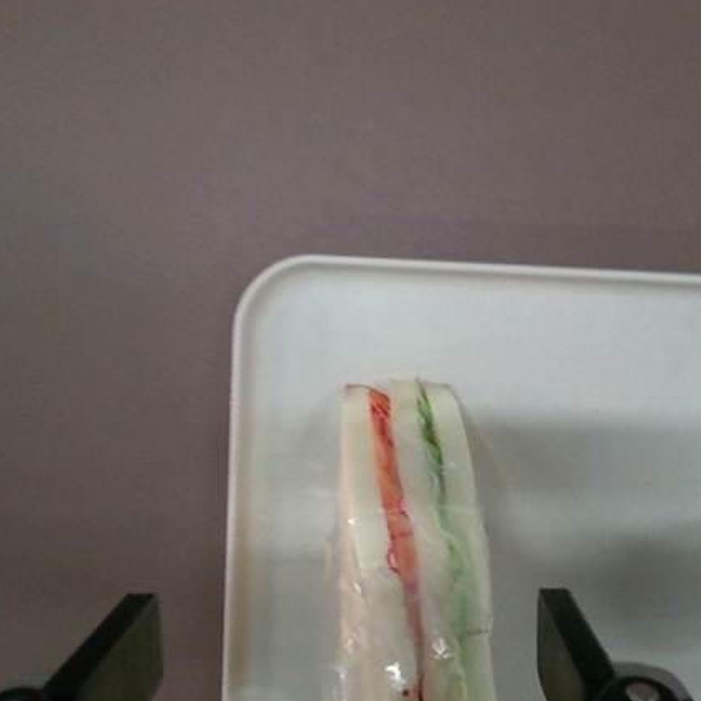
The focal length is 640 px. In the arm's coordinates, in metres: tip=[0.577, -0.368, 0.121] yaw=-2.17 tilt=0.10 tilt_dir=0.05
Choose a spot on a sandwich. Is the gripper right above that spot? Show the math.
Sandwich: at (414, 573)
Where the gripper would land: (364, 508)
Gap right in the picture ≈ 0.017 m
Gap up in the picture ≈ -0.016 m
Picture right, in the arm's axes = (cos(yaw), sin(yaw)) = (cos(-2.17), sin(-2.17)) = (-0.564, -0.826)
Picture up, in the arm's axes = (-sin(yaw), cos(yaw)) = (0.826, -0.564)
Move = gap right × picture right + gap up × picture up = 0.017 × (-0.564, -0.826) + (-0.016) × (0.826, -0.564) = (-0.023, -0.005) m
New position = tip + move = (0.577, -0.368) + (-0.023, -0.005) = (0.554, -0.373) m
Distance to move = √((-0.023)² + (-0.005)²) = 0.024 m
Lined up (within 0.02 m)? 0.024 ≥ 0.02, so no
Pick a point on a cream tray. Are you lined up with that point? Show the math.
Cream tray: at (652, 375)
Where the gripper would land: (364, 508)
Gap right in the picture ≈ 0.117 m
Gap up in the picture ≈ 0.036 m
Picture right, in the arm's axes = (cos(yaw), sin(yaw)) = (cos(-2.17), sin(-2.17)) = (-0.564, -0.826)
Picture up, in the arm's axes = (-sin(yaw), cos(yaw)) = (0.826, -0.564)
Move = gap right × picture right + gap up × picture up = 0.117 × (-0.564, -0.826) + 0.036 × (0.826, -0.564) = (-0.036, -0.117) m
New position = tip + move = (0.577, -0.368) + (-0.036, -0.117) = (0.541, -0.485) m
Distance to move = √((-0.036)² + (-0.117)²) = 0.122 m
Lined up (within 0.02 m)? 0.122 ≥ 0.02, so no
